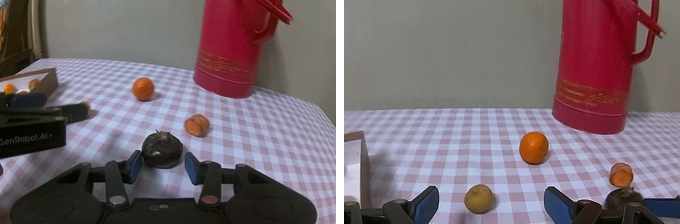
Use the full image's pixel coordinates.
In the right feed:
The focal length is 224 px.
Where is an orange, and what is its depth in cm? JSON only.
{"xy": [533, 151], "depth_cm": 26.1}
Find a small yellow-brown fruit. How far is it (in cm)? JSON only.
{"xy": [479, 198], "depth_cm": 19.2}
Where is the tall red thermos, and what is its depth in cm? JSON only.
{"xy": [599, 49], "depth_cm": 30.4}
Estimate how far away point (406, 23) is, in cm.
40.1
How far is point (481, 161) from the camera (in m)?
0.279
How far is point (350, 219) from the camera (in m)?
0.075
